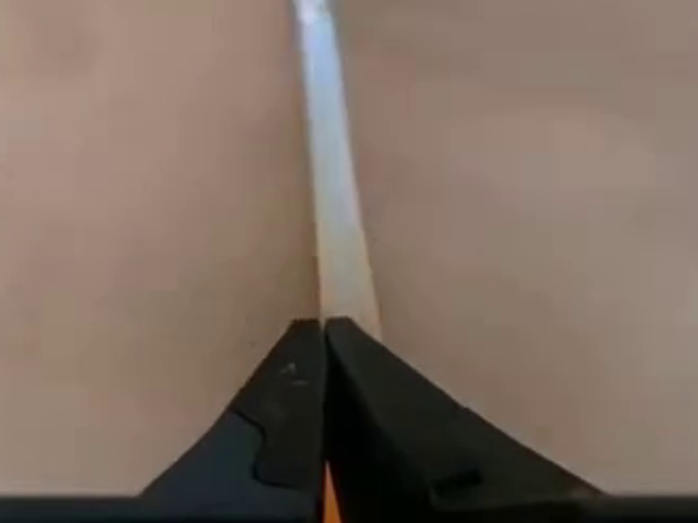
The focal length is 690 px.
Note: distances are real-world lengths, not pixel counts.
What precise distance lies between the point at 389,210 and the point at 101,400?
0.053 metres

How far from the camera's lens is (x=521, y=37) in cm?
10.6

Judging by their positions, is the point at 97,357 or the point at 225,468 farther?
the point at 97,357

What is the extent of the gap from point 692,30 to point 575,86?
19 millimetres

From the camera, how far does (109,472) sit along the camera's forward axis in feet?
0.346

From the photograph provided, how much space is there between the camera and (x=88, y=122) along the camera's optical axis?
100 mm

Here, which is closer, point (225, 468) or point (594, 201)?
point (225, 468)

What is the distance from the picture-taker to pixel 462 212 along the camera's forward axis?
10.7 cm

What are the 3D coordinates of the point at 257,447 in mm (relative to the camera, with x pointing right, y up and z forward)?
(-9, -18, 65)

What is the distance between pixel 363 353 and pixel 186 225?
33 millimetres

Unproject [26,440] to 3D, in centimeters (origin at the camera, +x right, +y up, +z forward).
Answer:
(-5.1, -2.9, 10.4)

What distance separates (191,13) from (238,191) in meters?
0.027

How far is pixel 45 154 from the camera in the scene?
100 millimetres

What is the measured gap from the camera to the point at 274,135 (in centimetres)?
10.3

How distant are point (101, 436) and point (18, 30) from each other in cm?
6.4

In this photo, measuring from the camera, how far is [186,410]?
0.344 ft

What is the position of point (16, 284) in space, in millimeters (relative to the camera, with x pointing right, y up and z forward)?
(-52, -4, 102)

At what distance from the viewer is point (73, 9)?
99 millimetres

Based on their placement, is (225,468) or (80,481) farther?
(80,481)

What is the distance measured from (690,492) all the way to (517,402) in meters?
0.030

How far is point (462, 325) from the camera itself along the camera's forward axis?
0.357 feet
